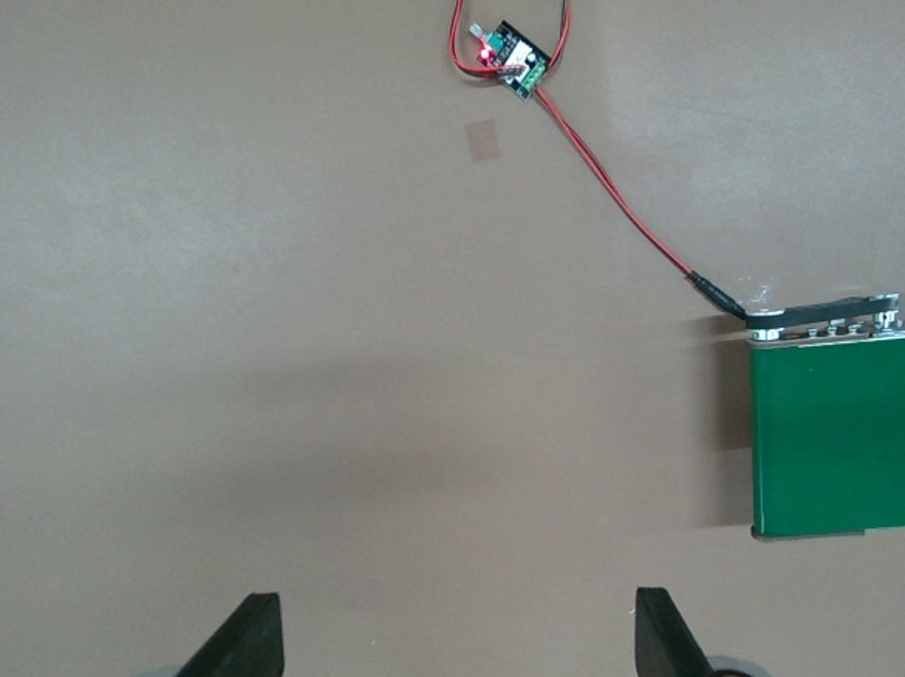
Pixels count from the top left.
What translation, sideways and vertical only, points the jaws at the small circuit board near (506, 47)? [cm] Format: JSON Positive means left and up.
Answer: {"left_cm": -1.5, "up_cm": 29.0}
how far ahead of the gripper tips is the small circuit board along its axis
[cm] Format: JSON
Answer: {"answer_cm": 32.0}
